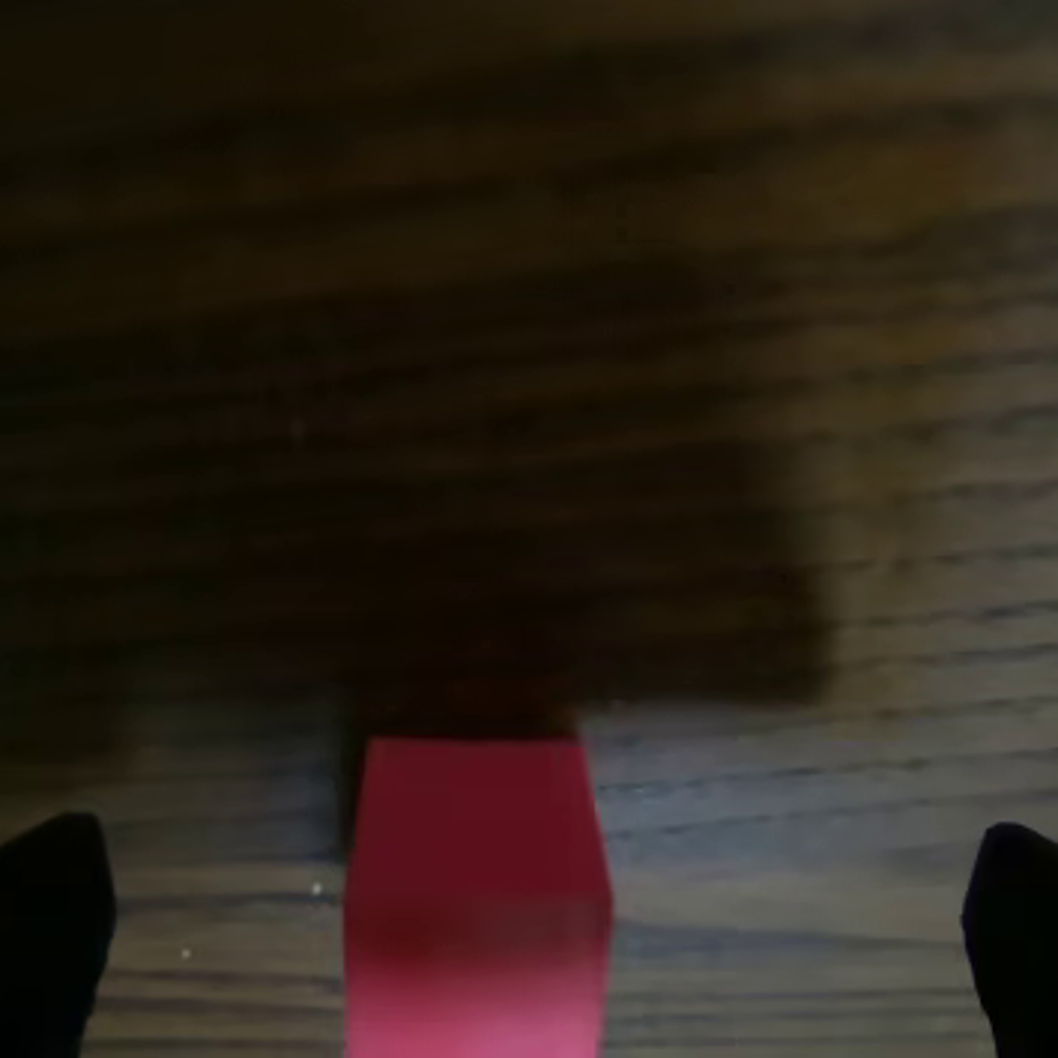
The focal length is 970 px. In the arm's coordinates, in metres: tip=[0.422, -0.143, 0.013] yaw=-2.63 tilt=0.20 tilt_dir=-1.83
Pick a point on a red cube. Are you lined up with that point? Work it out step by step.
Red cube: pixel (476, 895)
Spot straight below the gripper: (528, 881)
Error right in the image ≈ -0.004 m
Error up in the image ≈ 0.002 m
Image right, in the arm's axes = (cos(yaw), sin(yaw)) = (cos(-2.63), sin(-2.63)) = (-0.872, -0.490)
Image up, in the arm's axes = (-sin(yaw), cos(yaw)) = (0.490, -0.872)
Move = error right × image right + error up × image up = -0.004 × (-0.872, -0.490) + 0.002 × (0.490, -0.872) = (0.004, 0.000) m
New position = tip + move = (0.422, -0.143) + (0.004, 0.000) = (0.426, -0.143) m
Distance to move = √(0.004² + 0.000²) = 0.004 m
Lined up (within 0.02 m)? 0.004 < 0.02, so yes
